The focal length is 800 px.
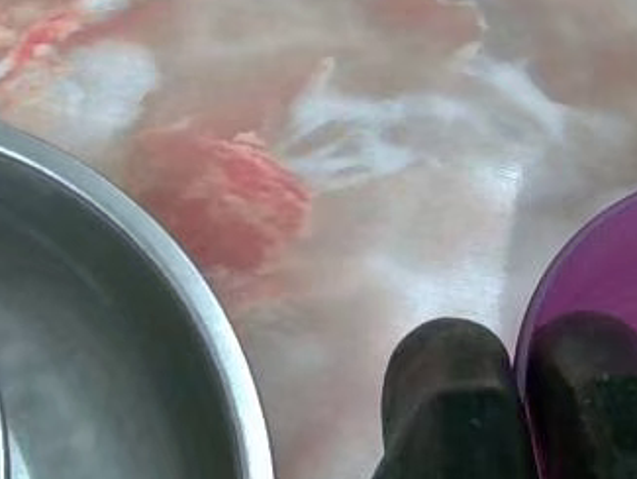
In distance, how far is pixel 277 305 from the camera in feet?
0.621

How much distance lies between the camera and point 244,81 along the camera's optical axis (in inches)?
8.97

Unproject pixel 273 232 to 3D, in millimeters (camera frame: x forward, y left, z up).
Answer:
(201, 11, 1)

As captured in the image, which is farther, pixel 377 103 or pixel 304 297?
pixel 377 103

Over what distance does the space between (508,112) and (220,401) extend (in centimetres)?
12.5

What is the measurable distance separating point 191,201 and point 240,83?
42 millimetres

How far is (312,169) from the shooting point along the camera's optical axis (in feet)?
0.694

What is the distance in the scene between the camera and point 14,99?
0.222m

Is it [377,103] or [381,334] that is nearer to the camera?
[381,334]

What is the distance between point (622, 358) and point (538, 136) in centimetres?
15.3

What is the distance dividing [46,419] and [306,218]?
0.077m

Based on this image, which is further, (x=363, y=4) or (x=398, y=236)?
(x=363, y=4)

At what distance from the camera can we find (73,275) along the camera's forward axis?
176mm

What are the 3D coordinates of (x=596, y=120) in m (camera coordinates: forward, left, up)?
(0.224, -0.080, 0.034)

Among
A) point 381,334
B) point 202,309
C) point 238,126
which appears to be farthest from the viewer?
point 238,126

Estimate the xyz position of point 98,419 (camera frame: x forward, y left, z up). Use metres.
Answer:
(0.166, 0.045, -0.037)

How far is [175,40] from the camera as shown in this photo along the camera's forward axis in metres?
0.236

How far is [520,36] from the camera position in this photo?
0.795 ft

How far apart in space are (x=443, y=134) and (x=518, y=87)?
30 mm

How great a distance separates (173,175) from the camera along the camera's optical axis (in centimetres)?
21.0

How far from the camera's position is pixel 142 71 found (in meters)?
0.229

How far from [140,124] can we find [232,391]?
0.097 meters

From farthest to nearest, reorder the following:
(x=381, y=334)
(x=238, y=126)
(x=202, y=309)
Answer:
(x=238, y=126), (x=381, y=334), (x=202, y=309)
